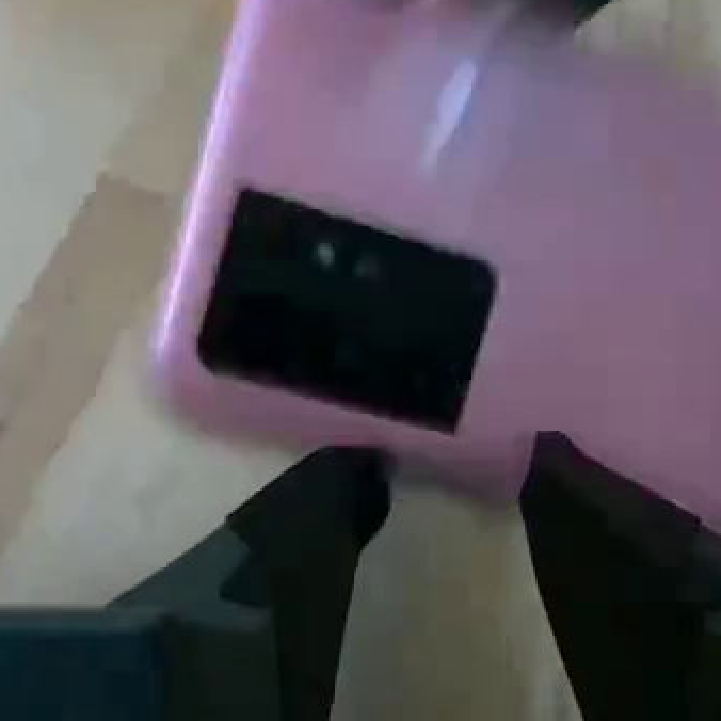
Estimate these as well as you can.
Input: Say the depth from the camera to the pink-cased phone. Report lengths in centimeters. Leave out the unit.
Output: 10.5
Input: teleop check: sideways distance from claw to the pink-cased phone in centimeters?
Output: 1.1 right
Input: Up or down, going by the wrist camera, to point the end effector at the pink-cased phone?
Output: up
